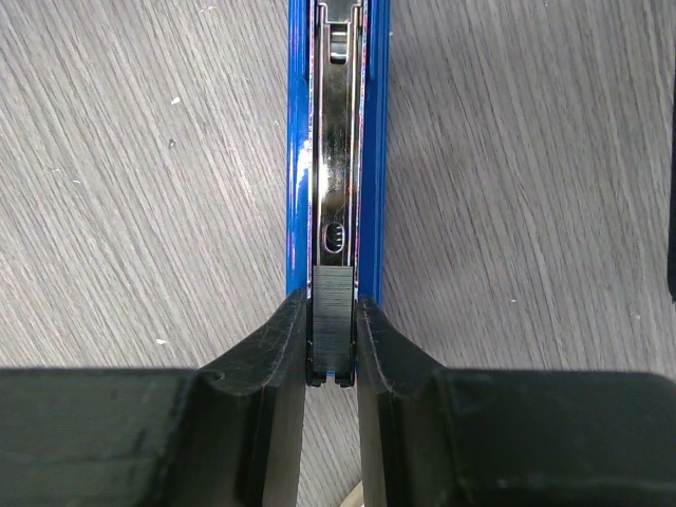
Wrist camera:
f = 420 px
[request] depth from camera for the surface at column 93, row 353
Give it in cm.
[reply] Approximately 17.3 cm.
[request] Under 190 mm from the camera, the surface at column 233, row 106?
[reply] yes
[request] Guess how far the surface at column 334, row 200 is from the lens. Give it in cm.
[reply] Maybe 12.7 cm.
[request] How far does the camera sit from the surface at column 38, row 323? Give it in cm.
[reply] Depth: 17.1 cm.
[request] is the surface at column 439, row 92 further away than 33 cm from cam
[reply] no
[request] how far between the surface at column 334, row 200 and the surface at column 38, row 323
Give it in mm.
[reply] My estimate is 139 mm.
